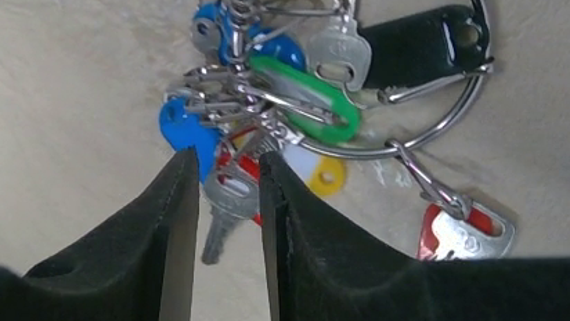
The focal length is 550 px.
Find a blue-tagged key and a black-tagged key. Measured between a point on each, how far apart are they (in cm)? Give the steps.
Blue-tagged key: pixel (183, 129), depth ≈ 22.9 cm
Black-tagged key: pixel (419, 49), depth ≈ 17.9 cm
Difference across the image ≈ 8.7 cm
Depth difference = 22.9 - 17.9 = 5.0 cm
Straight-line distance = sqrt(difference across the image^2 + depth difference^2) = sqrt(8.7^2 + 5.0^2) = 10.0 cm
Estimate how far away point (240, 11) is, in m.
0.206
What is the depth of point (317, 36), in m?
0.201
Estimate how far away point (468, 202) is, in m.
0.188
